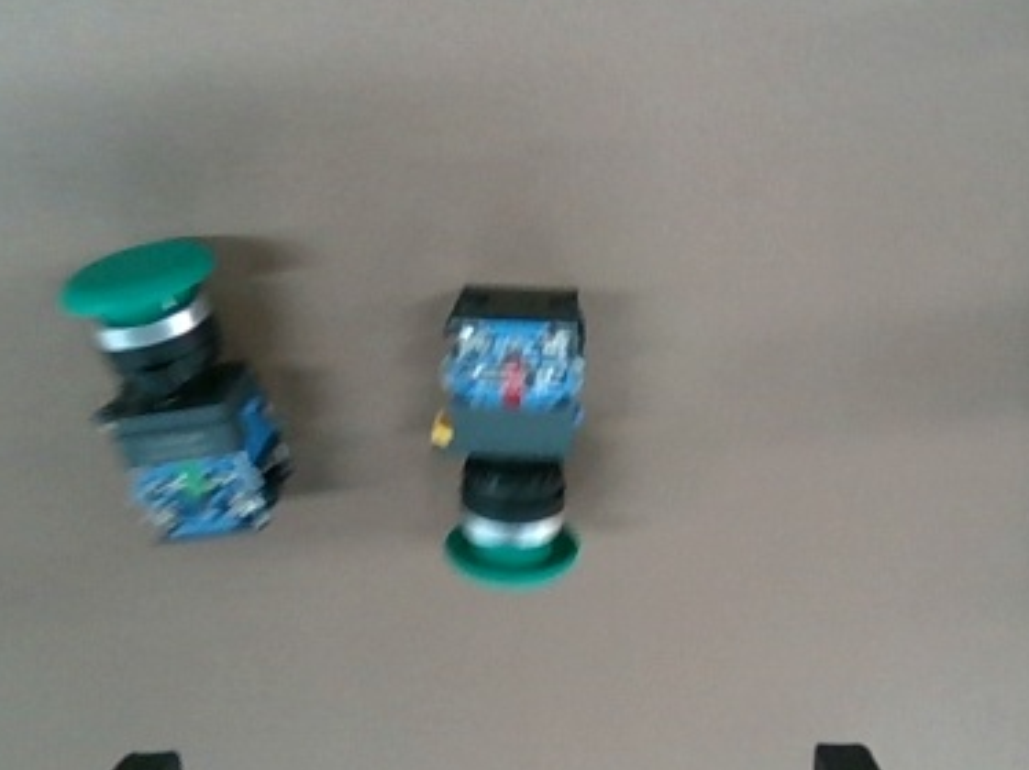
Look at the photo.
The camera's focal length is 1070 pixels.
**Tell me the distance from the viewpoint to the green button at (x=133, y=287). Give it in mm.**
264 mm

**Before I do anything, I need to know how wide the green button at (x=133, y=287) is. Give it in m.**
0.04 m

